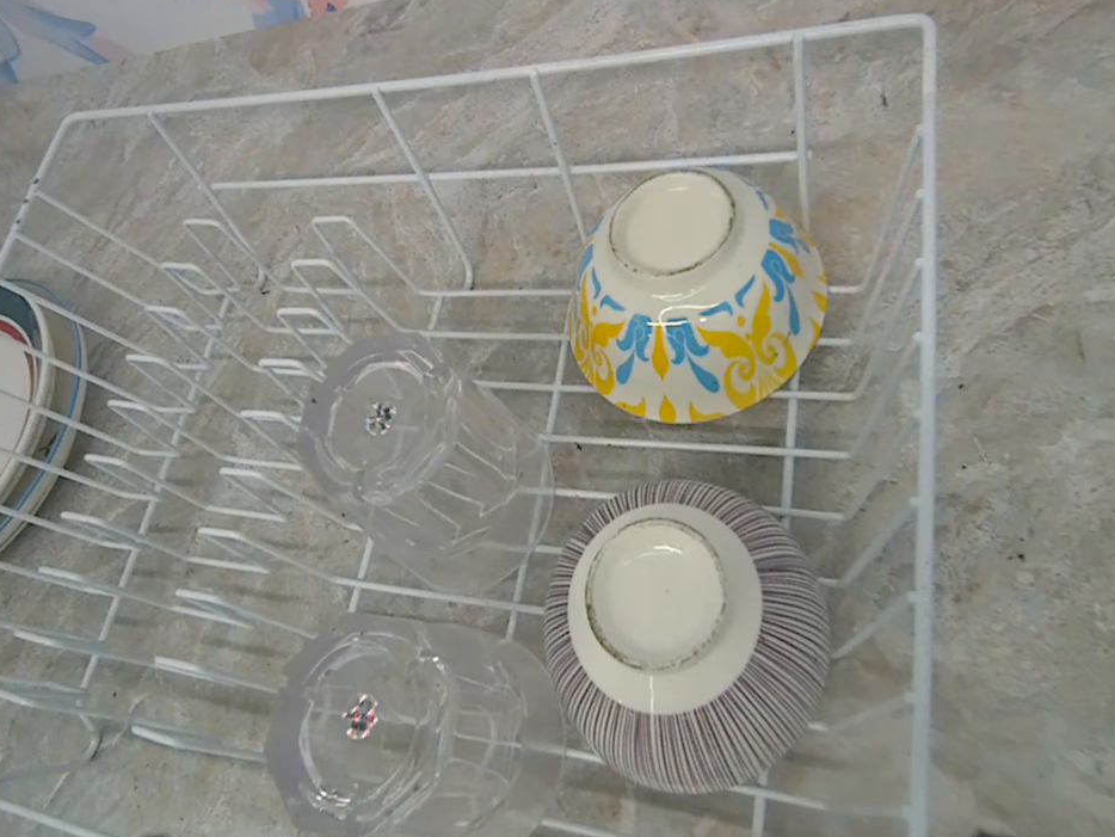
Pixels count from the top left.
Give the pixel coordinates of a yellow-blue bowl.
697,302
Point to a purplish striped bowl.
685,631
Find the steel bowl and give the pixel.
Can't see any steel bowl
